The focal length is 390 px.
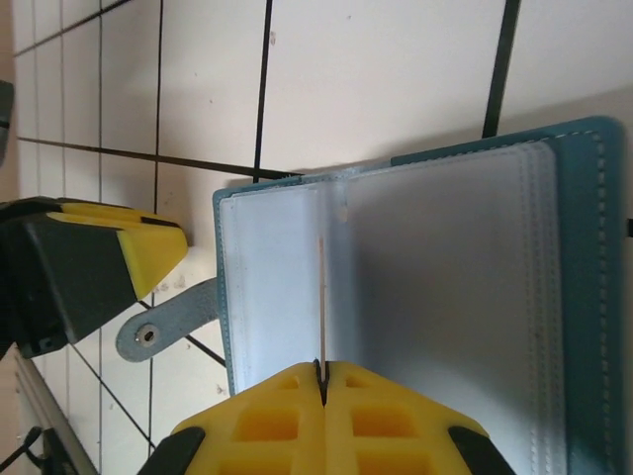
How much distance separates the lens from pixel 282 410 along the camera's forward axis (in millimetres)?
70

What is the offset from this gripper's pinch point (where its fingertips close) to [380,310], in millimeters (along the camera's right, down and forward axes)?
(20, -11, 39)

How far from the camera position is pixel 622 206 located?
85mm

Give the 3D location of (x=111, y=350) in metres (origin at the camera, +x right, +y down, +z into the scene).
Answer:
(-0.170, 0.090, 0.321)

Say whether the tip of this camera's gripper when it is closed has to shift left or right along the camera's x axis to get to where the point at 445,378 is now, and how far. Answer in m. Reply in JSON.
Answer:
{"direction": "right", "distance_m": 0.037}

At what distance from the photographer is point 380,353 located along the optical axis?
0.438ft

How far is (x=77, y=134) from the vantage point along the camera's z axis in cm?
34.1

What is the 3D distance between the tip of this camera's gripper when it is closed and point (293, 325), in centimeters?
6.2

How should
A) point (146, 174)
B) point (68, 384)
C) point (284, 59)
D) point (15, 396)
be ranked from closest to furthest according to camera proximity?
point (284, 59) → point (146, 174) → point (68, 384) → point (15, 396)

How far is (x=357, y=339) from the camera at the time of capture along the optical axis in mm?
139

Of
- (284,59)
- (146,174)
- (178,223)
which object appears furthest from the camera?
(146,174)

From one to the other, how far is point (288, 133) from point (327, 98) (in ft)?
0.078

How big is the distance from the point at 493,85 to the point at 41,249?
0.182 m

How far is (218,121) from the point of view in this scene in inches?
7.60

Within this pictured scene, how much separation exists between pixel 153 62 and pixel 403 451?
0.827ft

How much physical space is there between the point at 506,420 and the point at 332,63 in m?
0.127

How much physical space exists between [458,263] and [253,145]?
10.6 centimetres

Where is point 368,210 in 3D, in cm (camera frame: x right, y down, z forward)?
(1.8, -1.1, 13.2)

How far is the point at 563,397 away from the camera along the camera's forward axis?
0.313 feet

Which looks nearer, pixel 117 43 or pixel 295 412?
pixel 295 412

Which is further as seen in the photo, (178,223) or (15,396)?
(15,396)

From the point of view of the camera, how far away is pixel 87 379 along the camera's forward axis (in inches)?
14.69

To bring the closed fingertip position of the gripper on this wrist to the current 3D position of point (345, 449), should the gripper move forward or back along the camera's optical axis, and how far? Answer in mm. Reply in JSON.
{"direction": "back", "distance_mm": 36}

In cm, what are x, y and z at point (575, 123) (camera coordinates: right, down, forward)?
(6.0, -2.8, 9.0)

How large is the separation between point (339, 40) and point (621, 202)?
0.101m

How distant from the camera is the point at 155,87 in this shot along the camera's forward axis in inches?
9.27

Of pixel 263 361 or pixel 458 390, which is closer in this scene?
pixel 458 390
